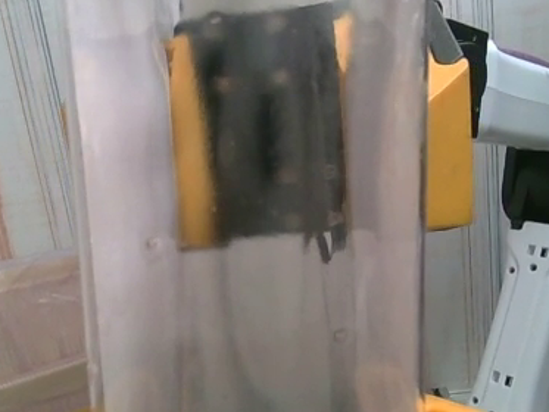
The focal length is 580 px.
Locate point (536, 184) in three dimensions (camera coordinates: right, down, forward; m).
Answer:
(0.209, -0.017, 0.463)

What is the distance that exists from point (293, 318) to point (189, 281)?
0.014m

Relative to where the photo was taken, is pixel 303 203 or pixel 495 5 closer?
pixel 303 203

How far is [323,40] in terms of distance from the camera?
0.231 ft

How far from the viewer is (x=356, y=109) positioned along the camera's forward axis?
7.1cm

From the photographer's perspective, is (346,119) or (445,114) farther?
(445,114)

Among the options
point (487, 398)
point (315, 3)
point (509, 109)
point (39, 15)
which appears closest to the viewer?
point (315, 3)

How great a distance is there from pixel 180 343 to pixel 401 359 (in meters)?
0.028

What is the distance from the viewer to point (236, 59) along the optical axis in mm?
71

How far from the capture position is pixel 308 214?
0.236ft

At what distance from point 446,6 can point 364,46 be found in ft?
2.186

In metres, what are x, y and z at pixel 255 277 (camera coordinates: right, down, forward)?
(-0.002, 0.009, 0.073)

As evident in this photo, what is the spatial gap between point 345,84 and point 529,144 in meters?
0.365

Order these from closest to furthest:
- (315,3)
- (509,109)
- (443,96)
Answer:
(315,3)
(443,96)
(509,109)

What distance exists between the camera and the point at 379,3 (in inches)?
2.73

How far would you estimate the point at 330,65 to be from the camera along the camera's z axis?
0.231 ft

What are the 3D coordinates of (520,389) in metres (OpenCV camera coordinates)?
(0.187, 0.140, 0.440)

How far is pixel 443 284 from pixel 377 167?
2.370ft

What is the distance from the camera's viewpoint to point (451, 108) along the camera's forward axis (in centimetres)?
11.5

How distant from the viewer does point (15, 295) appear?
577 mm

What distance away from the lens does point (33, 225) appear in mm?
734

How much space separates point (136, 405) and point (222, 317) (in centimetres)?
1.5
